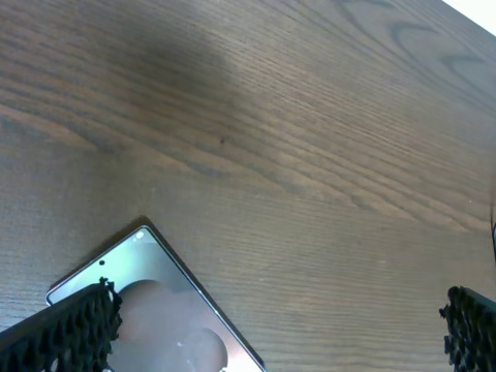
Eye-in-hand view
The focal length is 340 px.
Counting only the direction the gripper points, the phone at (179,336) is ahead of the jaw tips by 10 cm.
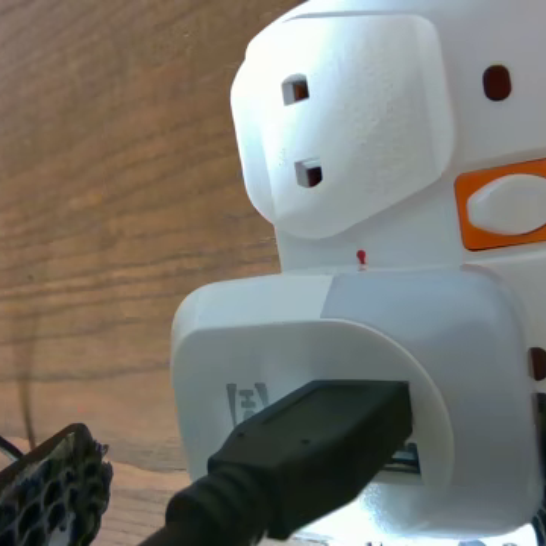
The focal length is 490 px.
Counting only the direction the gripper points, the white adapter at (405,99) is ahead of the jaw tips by 3 cm.
